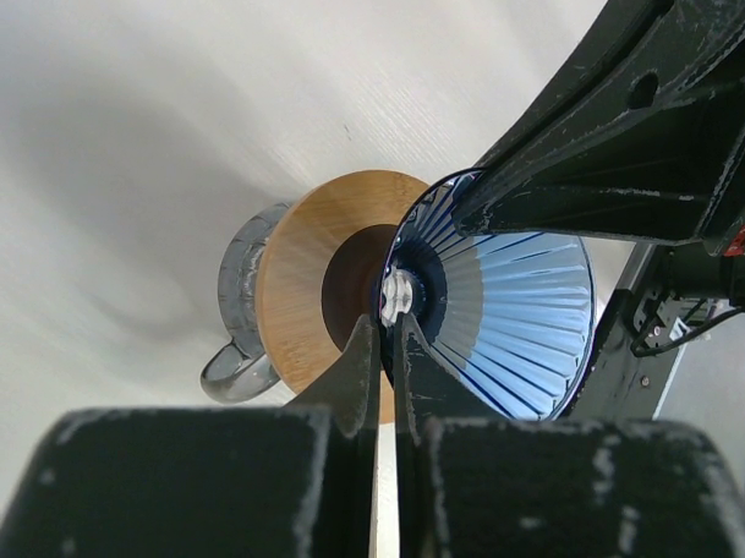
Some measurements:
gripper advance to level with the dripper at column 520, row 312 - 3 cm
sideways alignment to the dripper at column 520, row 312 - 5 cm to the right
